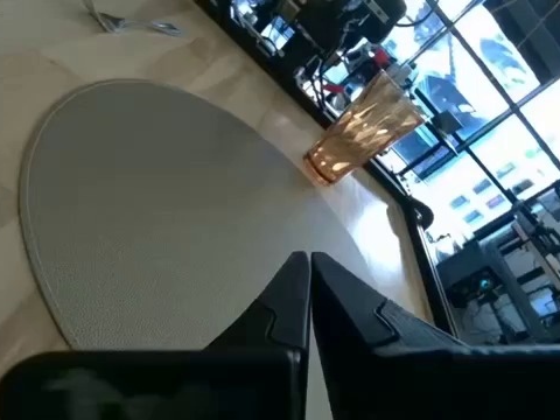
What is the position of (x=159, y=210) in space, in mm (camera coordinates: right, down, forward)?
(-88, 0, 276)

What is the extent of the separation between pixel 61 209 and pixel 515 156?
15.120 feet

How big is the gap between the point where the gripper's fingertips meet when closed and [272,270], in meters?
0.23

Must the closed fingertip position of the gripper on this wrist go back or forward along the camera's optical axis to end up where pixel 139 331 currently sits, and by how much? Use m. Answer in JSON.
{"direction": "forward", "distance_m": 0.098}

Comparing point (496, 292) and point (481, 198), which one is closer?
point (496, 292)

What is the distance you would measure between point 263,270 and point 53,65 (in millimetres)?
230

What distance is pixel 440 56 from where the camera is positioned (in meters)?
3.79

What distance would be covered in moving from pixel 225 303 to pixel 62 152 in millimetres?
148

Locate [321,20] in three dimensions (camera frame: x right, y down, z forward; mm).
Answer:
(70, -320, 637)

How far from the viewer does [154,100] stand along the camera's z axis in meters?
0.36

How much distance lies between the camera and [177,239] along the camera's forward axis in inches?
10.72

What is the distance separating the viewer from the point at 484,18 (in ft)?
11.80

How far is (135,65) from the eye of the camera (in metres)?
0.38

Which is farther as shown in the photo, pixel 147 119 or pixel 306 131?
pixel 306 131

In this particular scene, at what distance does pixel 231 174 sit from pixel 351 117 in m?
0.20

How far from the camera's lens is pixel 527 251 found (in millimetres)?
3421

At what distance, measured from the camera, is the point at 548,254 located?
123.34 inches

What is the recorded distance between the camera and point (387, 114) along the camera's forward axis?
0.47 metres

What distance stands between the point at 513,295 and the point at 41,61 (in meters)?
3.50

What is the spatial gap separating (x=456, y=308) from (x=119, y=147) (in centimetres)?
378.4

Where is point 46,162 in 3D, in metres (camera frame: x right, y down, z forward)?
(-0.143, -0.029, 0.231)

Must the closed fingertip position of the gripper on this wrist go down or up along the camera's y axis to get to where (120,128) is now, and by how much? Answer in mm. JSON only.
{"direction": "up", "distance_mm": 83}

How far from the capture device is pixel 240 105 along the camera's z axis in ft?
1.68

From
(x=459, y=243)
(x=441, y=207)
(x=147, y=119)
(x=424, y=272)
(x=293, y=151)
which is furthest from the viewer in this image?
(x=441, y=207)

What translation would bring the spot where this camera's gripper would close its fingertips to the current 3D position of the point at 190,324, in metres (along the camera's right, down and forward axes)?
(-0.066, 0.053, 0.126)

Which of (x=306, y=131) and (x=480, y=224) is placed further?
(x=480, y=224)

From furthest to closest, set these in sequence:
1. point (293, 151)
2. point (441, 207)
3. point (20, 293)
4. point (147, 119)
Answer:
point (441, 207)
point (293, 151)
point (147, 119)
point (20, 293)
